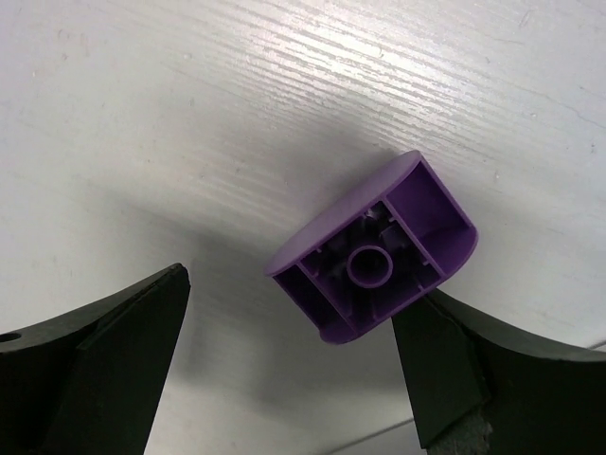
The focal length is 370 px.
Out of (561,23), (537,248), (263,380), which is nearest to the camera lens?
(561,23)

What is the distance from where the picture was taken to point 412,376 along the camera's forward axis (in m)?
0.119

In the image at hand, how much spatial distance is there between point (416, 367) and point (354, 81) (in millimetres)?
98

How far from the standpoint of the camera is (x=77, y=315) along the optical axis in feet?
0.304

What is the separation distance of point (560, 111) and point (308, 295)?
10.7 centimetres

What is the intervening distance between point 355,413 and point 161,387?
0.090m

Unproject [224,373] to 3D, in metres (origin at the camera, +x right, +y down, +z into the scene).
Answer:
(-0.036, 0.064, 0.169)

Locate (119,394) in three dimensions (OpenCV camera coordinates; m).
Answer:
(-0.048, 0.042, 0.096)

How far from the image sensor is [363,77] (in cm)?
13.0

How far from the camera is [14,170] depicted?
0.494 feet

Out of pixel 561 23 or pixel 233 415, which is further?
pixel 233 415

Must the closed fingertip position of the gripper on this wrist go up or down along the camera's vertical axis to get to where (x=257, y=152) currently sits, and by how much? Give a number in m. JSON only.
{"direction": "up", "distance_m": 0.047}

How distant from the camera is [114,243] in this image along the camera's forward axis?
0.156 meters

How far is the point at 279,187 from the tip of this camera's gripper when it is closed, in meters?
0.035

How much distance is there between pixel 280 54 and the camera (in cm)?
13.0

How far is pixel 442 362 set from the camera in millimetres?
94

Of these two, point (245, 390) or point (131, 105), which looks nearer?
point (131, 105)

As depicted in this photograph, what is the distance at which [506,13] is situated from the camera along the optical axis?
0.120 m

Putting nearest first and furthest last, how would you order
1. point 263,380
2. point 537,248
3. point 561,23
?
point 561,23 → point 537,248 → point 263,380

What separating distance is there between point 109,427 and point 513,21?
0.554ft

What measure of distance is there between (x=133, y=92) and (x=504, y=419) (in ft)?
0.494

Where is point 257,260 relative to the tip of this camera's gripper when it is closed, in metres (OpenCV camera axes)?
(-0.013, -0.005, 0.003)

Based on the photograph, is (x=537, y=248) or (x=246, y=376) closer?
(x=537, y=248)

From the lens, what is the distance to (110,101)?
140 mm

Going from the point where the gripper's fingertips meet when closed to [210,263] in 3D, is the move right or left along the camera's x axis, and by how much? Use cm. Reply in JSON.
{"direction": "left", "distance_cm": 3.2}

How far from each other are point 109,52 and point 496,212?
0.510 feet

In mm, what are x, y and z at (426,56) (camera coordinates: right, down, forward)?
(42, -60, 126)
